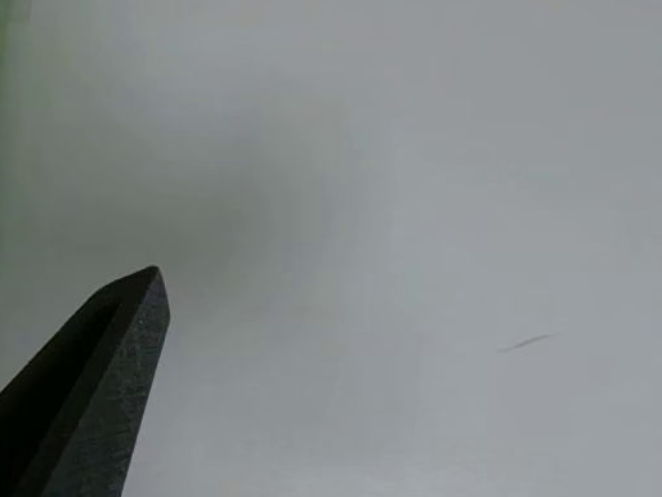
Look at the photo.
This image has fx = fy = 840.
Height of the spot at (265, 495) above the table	0.0 centimeters
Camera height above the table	30.7 centimeters
